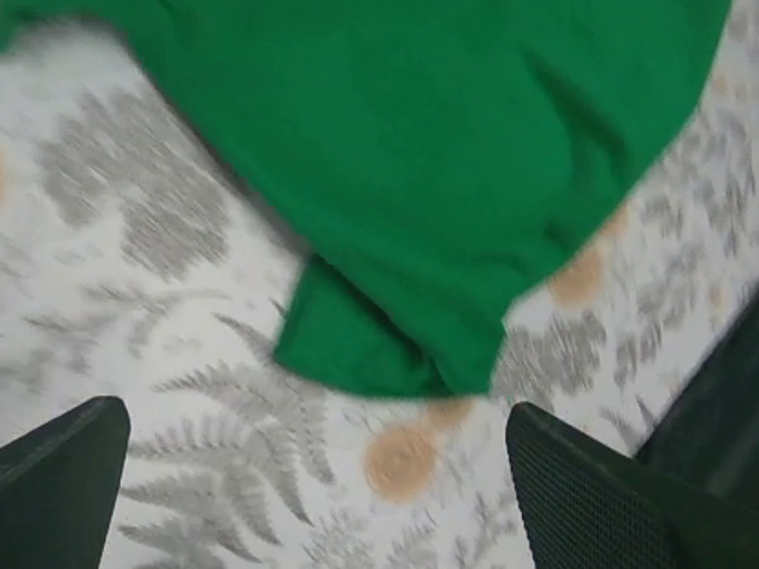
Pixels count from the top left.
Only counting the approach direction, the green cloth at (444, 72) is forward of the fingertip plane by 24.7 cm.
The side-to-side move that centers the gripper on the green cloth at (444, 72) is 6.3 cm right.
